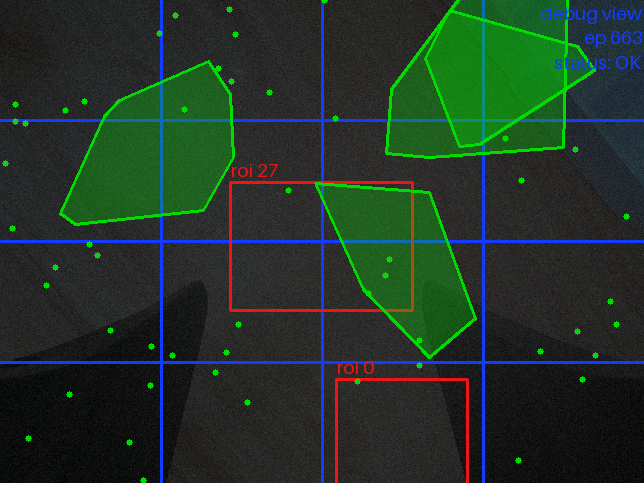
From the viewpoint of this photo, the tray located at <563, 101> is 0.208 m away.
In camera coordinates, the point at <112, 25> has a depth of 0.232 m.
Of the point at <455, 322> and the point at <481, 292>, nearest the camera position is the point at <455, 322>.
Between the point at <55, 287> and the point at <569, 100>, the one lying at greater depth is the point at <55, 287>.
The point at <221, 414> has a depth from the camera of 0.275 m.
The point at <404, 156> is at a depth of 0.247 m.
